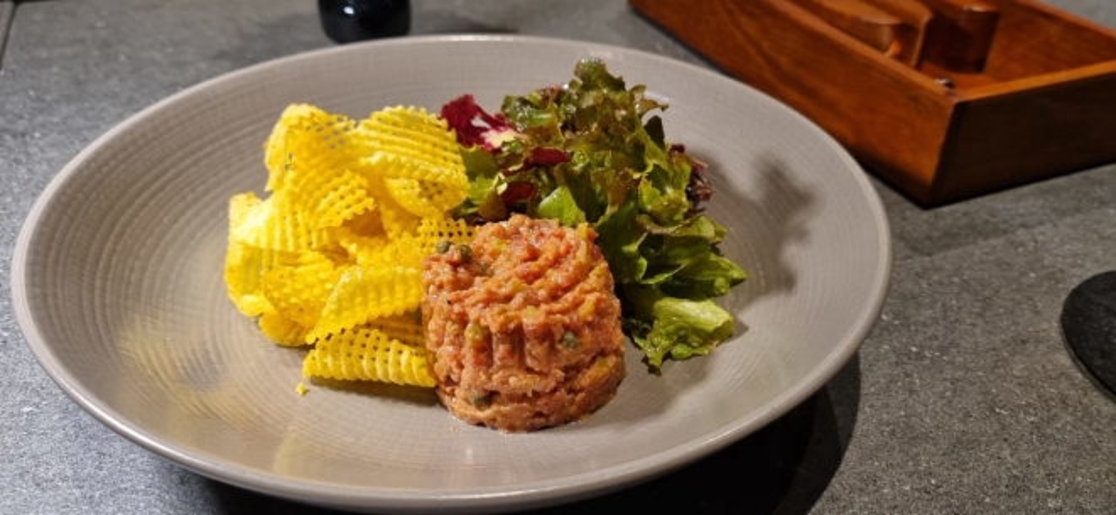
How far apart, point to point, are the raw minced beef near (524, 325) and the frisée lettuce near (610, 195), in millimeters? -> 75 mm
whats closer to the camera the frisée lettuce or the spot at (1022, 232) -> the frisée lettuce
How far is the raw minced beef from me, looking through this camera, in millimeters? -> 401 mm
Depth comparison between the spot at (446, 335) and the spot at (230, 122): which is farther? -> the spot at (230, 122)
